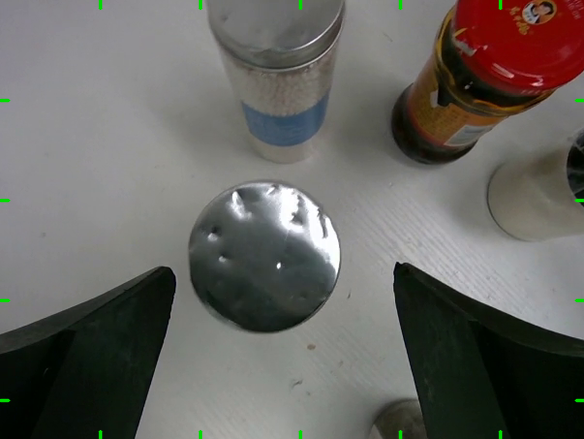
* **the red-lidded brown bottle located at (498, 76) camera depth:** 16.7 centimeters.
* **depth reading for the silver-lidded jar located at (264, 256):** 13.7 centimeters.
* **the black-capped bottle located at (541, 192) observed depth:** 22.8 centimeters.
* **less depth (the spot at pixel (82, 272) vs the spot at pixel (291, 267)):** The spot at pixel (291, 267).
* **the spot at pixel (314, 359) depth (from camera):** 27.7 centimeters.
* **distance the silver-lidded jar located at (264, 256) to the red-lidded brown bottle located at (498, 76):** 13.0 centimeters.
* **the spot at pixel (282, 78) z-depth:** 16.8 centimeters.
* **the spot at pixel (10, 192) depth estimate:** 29.4 centimeters.
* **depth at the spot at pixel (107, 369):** 9.9 centimeters.
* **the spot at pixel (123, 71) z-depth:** 30.6 centimeters.
